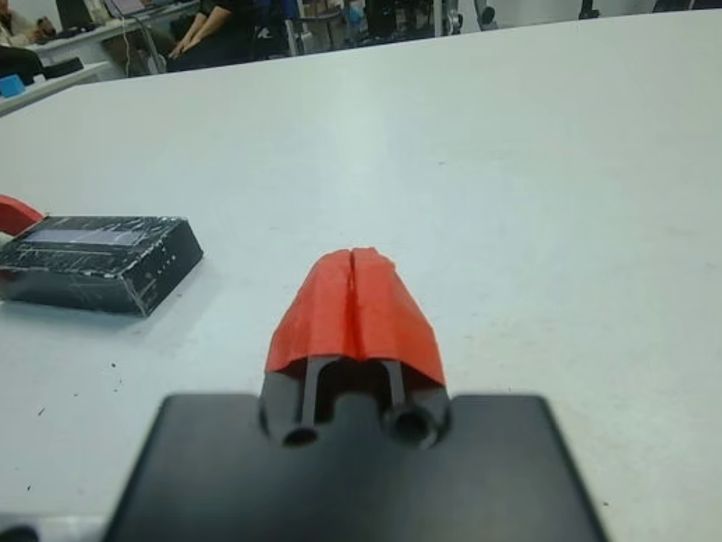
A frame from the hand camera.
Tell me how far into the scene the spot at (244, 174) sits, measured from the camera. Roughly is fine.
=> It's 0.35 meters away.
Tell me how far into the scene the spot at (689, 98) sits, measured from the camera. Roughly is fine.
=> It's 0.35 meters away.
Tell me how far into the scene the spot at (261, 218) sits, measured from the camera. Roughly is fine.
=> It's 0.28 meters away.
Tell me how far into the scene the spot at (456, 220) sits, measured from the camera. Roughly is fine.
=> It's 0.24 meters away.
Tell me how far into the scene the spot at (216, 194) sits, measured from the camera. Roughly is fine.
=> It's 0.33 meters away.
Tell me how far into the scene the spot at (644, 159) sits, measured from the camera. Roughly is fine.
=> It's 0.27 meters away.
